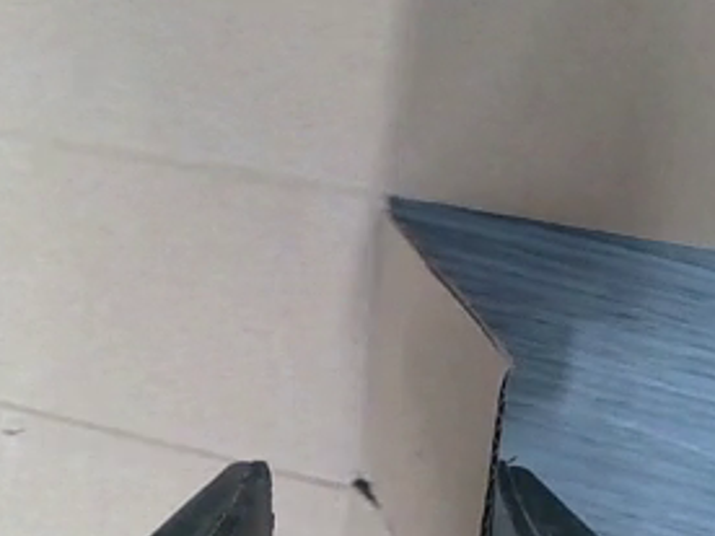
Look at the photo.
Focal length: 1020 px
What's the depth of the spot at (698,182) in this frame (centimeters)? I'd estimate 15.8 cm.
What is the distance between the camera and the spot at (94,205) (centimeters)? 19.7 cm or so.
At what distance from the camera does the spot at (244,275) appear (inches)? About 7.5 in.
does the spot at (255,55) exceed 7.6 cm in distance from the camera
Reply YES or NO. YES
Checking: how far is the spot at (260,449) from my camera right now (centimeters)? 20.5 cm from the camera.
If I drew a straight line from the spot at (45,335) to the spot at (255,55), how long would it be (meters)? It's about 0.078 m.
